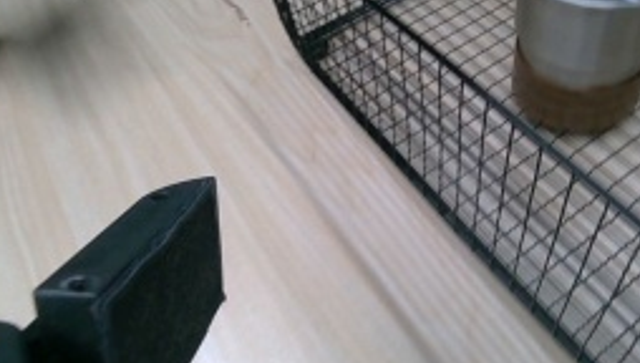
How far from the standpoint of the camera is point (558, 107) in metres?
0.272

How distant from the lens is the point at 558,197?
0.264 m

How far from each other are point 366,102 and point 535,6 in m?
0.117

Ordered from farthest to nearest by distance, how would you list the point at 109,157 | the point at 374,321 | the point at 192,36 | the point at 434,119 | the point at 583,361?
the point at 192,36
the point at 109,157
the point at 434,119
the point at 374,321
the point at 583,361

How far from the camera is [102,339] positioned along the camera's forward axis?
0.212ft

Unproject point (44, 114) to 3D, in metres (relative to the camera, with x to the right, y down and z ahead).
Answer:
(-0.181, -0.045, 0.381)

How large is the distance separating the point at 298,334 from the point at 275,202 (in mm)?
75

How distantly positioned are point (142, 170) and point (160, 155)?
13mm

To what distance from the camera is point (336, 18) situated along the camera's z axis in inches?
14.58

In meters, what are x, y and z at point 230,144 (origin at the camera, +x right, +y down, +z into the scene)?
(-0.052, -0.022, 0.332)

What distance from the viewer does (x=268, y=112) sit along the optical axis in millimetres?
343

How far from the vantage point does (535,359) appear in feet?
0.735

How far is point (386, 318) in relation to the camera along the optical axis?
24.9 cm

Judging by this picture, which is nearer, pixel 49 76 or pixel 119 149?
pixel 119 149

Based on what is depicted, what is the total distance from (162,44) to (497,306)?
0.296 meters

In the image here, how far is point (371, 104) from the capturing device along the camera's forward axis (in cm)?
32.7

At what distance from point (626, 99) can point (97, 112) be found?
32.0 cm

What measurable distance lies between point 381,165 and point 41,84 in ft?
0.839

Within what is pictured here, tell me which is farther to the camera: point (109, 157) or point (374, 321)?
point (109, 157)

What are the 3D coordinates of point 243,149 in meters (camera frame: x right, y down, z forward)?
(-0.044, -0.019, 0.328)

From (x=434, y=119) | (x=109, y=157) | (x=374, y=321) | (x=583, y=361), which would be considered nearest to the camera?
(x=583, y=361)

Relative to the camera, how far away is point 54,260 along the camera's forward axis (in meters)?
0.307

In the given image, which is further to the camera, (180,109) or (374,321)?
(180,109)
